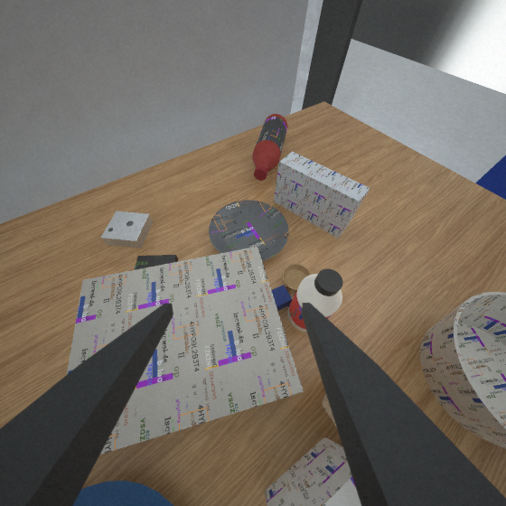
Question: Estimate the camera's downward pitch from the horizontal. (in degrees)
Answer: 57°

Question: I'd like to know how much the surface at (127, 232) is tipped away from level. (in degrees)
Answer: 0°

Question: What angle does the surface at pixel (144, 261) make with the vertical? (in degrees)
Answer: 90°

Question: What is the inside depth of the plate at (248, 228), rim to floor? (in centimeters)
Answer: 1.2 cm

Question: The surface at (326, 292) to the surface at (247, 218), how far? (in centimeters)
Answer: 26.7 cm

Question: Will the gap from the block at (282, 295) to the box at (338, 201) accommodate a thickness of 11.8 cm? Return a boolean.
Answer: true

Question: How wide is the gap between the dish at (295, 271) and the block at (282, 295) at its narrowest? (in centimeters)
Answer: 1.0 cm

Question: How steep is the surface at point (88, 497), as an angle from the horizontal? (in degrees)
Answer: 27°

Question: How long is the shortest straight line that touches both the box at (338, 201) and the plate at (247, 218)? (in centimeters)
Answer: 2.8 cm

